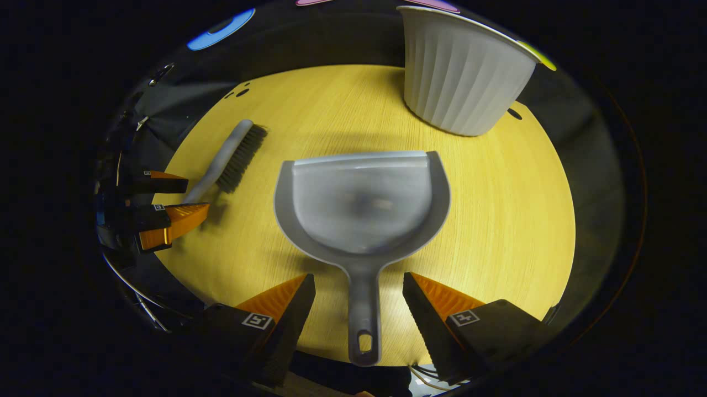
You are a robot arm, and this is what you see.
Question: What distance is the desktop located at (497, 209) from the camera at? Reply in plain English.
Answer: Estimated at 21.8cm.

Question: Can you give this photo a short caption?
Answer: A robot's grippers work around cleaning tools and a ribbed container on a table.

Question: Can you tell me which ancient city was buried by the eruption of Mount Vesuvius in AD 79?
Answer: Pompeii was buried by the eruption of Mount Vesuvius, along with nearby towns such as Herculaneum.

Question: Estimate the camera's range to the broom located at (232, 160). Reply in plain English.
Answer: 25.7cm.

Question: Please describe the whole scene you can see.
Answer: I see a round-looking view of a yellowish wooden surface with a dustpan lying in the middle and a ribbed bin standing behind it. On the left, a black and orange gripper is by the handle of a small brush with dark bristles. Two more black and orange fingers reach in from the bottom edge, on either side of the dustpan's handle.

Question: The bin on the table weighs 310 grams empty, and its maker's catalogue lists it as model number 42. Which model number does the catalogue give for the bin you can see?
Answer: Model number 42

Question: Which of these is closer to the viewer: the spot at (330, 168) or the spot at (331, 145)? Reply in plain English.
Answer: The spot at (330, 168) is closer.

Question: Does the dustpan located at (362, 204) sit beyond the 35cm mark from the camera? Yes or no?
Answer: no

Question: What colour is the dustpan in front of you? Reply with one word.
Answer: Grey

